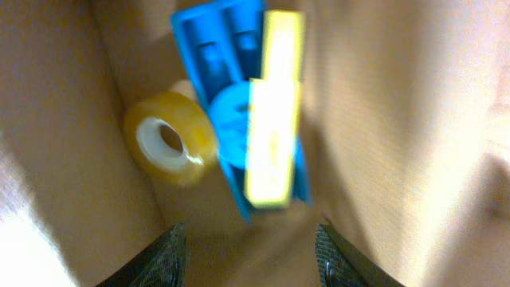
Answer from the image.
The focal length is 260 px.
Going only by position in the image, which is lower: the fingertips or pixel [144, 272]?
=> pixel [144, 272]
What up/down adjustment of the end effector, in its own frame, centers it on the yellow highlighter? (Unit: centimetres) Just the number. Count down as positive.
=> -3.7
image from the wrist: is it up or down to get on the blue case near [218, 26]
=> up
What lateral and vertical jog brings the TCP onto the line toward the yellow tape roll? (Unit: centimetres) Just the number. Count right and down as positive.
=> (-5.4, -0.8)
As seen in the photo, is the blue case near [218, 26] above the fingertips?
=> yes
